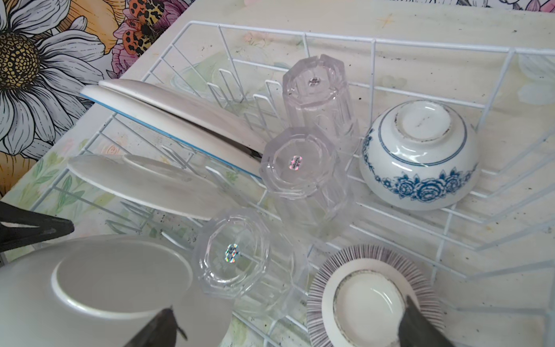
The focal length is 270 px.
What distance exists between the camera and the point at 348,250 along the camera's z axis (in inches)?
8.50

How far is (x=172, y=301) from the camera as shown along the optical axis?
197 mm

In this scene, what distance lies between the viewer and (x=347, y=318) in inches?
7.23

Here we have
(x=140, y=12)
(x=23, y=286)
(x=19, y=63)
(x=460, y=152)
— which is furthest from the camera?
(x=140, y=12)

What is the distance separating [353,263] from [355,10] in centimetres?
44.3

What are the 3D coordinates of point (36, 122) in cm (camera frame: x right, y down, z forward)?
(-53.1, -10.5, 60.5)

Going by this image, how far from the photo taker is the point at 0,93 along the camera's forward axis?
54.9 centimetres

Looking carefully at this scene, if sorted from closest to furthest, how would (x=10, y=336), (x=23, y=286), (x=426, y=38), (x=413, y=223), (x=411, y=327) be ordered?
1. (x=411, y=327)
2. (x=10, y=336)
3. (x=23, y=286)
4. (x=413, y=223)
5. (x=426, y=38)

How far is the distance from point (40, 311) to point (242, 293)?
12.3 centimetres

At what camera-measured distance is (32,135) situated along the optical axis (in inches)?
23.97

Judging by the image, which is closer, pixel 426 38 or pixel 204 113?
pixel 204 113

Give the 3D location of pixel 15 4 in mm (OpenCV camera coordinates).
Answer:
(-496, -300, 522)

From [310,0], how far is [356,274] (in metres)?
0.524

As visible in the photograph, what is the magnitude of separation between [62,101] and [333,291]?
28.55 inches

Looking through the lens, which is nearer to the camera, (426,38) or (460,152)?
(460,152)

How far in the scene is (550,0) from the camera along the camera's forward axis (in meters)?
0.347

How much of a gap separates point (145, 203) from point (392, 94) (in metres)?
0.326

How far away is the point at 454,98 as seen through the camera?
327mm

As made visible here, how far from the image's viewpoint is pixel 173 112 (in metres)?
0.221

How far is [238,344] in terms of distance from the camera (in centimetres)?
27.9

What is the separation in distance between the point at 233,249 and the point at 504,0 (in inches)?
19.70

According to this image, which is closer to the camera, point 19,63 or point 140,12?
point 19,63

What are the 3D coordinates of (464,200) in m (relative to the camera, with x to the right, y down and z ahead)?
(0.195, 0.027, 0.270)
